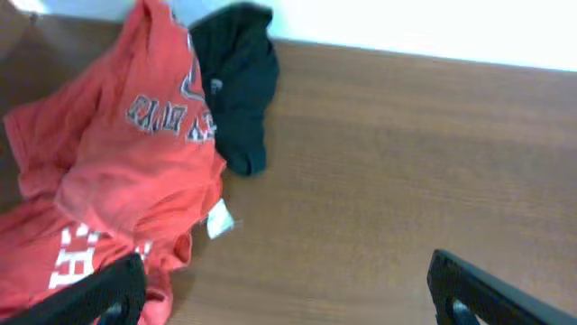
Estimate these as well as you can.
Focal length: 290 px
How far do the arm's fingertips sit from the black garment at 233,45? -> About 40 cm straight-line.
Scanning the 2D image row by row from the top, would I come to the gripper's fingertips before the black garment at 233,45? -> No.
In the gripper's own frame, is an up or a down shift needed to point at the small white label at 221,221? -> The gripper should go down.
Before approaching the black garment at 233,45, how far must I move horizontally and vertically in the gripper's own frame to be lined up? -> Move the gripper 8 cm to the left and 4 cm up.
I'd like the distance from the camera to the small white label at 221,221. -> 37 cm from the camera.
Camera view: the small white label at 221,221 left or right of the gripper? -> I'd say left.
